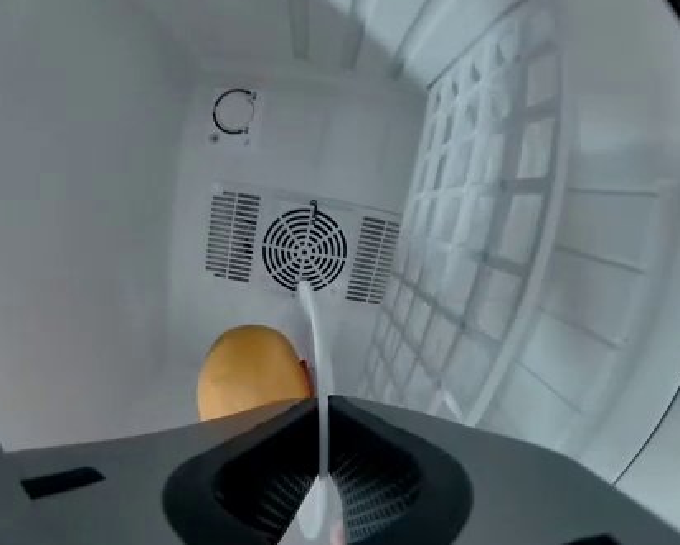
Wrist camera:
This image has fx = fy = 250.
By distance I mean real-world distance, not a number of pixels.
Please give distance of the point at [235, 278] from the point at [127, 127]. 0.162 m
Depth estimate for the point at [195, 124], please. 0.191 m
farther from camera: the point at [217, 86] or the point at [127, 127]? the point at [217, 86]
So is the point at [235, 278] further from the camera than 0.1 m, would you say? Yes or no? yes
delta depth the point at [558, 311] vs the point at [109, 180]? 0.069 m
